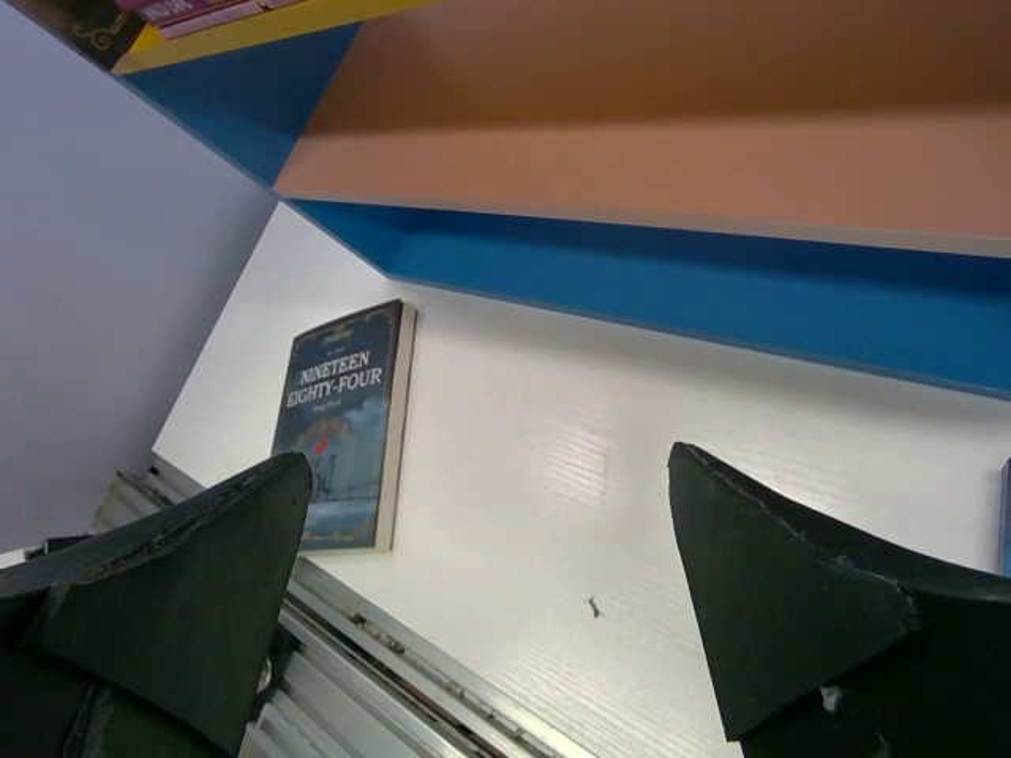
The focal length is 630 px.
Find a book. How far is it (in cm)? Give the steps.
Pixel: (342, 417)
Opposite edges: (326, 548), (352, 314)
Apparent size = √((352 − 326)² + (548 − 314)²) = 235 px
Real size ≈ 20.5 cm
Distance from the camera = focal length × real size / apparent size = 630 × 20.5 / 235 = 55.0 cm
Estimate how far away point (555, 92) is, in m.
0.34
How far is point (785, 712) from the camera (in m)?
0.09
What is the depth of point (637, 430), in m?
0.40
